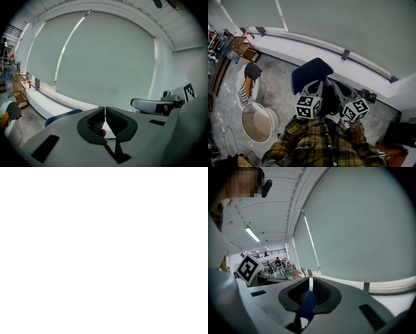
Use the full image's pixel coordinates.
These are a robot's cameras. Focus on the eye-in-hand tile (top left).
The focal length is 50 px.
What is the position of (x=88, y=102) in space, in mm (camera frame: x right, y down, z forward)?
(-229, 280, 672)

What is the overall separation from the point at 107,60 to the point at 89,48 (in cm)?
31.4

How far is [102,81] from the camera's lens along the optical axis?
66.4cm

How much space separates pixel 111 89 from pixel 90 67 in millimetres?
409

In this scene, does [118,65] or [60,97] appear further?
[60,97]

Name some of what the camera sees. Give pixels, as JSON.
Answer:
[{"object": "thin dark strap", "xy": [112, 151]}]

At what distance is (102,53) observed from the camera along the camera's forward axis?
2.033 feet

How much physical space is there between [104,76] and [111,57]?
0.289 m

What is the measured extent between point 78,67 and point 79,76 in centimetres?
12.2

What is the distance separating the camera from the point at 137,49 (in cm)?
66.1

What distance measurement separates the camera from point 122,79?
2.263 ft

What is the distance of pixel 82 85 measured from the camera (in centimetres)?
64.3

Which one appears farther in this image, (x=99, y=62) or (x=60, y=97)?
(x=60, y=97)

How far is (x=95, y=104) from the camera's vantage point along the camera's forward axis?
685 mm

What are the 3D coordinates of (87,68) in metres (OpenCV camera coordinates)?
(-0.223, -0.193, 0.625)

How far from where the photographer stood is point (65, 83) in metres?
0.613

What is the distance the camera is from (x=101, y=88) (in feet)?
2.205

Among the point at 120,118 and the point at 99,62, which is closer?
the point at 120,118
